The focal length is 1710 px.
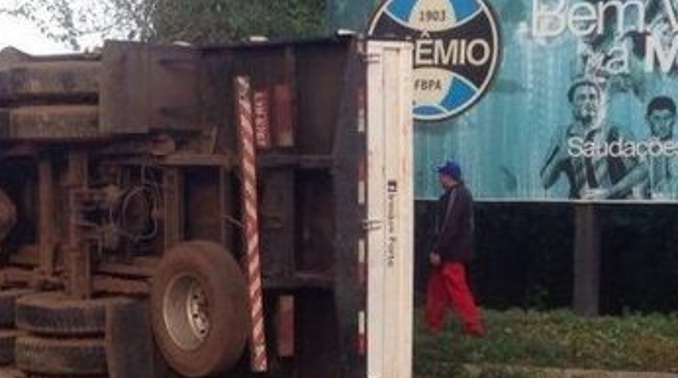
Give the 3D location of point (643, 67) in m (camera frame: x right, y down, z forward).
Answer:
(2.73, -1.09, 15.72)

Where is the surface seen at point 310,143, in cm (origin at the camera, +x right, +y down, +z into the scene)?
(-19, -30, 1137)

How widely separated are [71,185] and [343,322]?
8.23ft

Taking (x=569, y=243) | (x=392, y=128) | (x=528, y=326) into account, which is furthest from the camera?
(x=569, y=243)

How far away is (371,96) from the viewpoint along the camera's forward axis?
433 inches

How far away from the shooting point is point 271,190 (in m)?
11.3

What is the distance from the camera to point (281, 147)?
1132cm

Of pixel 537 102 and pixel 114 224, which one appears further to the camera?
pixel 537 102

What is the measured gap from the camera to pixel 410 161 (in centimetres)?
1141

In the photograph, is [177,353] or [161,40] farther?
[161,40]

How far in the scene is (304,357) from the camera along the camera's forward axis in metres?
11.5

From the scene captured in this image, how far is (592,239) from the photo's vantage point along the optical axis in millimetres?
16056

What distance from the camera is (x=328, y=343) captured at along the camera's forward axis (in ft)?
37.4

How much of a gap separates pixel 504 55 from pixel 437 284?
256cm

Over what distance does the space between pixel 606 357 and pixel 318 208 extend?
146 inches

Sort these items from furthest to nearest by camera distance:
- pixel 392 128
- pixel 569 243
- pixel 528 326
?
1. pixel 569 243
2. pixel 528 326
3. pixel 392 128

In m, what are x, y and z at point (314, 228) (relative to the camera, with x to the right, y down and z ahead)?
(-0.16, 0.26, 11.32)

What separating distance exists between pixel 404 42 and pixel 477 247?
23.2 ft

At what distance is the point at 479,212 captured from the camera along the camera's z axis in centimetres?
1804

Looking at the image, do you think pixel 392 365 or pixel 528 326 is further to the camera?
pixel 528 326

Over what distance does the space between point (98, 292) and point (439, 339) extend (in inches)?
136

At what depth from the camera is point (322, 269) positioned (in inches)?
443

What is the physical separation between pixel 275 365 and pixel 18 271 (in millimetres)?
2423
